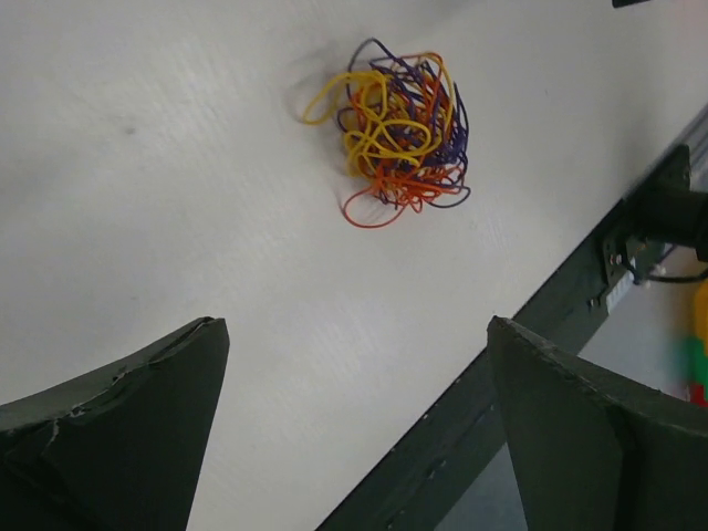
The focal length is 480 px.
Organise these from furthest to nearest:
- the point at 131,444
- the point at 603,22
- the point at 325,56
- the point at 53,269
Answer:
1. the point at 603,22
2. the point at 325,56
3. the point at 53,269
4. the point at 131,444

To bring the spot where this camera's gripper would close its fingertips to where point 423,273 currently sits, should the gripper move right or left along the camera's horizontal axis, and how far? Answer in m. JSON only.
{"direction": "right", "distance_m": 0.051}

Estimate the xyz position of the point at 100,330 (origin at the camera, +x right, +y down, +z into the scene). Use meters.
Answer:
(-0.126, 0.032, 0.238)

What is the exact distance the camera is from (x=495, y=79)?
35.0cm

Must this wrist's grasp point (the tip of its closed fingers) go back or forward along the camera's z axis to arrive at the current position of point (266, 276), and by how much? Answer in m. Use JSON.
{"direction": "forward", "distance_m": 0.134}

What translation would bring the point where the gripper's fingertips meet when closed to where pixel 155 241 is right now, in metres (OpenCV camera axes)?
(-0.100, -0.032, 0.093)

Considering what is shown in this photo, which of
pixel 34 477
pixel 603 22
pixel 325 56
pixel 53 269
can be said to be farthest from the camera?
pixel 603 22

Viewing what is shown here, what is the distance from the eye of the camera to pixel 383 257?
332mm

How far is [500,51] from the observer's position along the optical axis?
34.6 centimetres

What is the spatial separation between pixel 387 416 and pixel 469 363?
0.309 ft

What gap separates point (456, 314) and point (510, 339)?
0.272m

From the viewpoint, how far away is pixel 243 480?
31.4 cm

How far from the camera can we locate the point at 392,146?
0.909ft

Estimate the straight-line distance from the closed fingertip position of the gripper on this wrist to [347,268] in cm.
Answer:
16.9

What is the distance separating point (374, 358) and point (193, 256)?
0.519 ft

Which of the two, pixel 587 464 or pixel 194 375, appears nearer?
pixel 587 464

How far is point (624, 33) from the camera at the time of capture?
42.9cm

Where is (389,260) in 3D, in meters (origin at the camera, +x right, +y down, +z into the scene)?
(0.025, -0.003, 0.337)

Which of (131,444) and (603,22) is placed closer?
(131,444)

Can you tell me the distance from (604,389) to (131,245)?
21.8 centimetres

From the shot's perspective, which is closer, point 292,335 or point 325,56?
point 325,56

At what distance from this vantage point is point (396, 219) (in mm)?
330

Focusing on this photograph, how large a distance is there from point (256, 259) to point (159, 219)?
0.058 metres

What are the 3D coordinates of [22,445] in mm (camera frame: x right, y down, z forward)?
(-42, 23, 61)

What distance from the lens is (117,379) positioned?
9.2 centimetres

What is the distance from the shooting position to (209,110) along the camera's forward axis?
24.1 cm

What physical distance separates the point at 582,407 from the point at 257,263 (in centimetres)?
21.8
